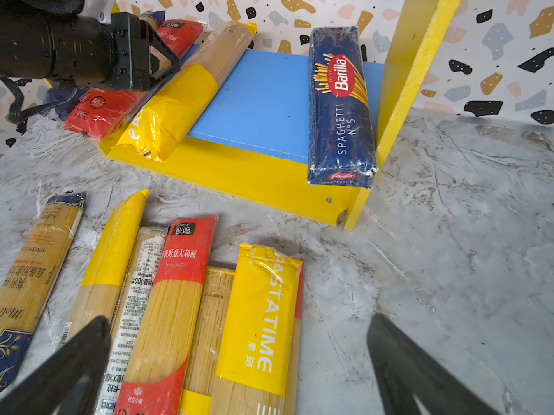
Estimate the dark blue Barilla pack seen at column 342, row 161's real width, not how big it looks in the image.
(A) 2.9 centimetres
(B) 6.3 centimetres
(B)
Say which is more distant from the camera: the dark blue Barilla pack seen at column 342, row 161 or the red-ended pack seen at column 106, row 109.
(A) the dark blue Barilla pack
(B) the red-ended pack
(B)
